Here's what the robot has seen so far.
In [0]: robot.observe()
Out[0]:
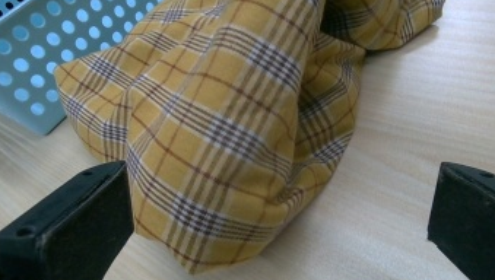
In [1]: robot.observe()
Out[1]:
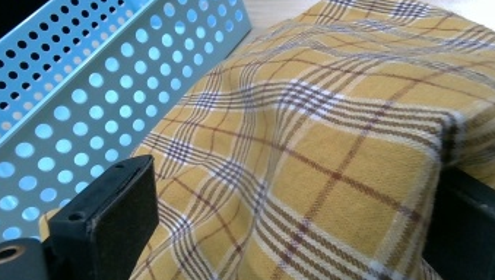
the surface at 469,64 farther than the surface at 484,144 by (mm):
26
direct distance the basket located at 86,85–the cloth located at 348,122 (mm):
186
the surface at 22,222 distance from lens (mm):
198
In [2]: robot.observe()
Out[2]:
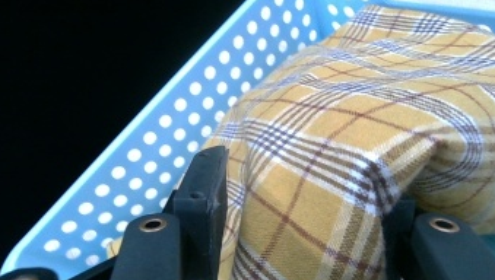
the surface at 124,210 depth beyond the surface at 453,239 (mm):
151
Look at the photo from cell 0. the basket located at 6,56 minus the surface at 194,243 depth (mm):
105
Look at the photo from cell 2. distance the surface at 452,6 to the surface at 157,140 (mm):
197
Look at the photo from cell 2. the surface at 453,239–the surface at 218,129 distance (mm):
183
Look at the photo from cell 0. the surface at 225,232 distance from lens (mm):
116
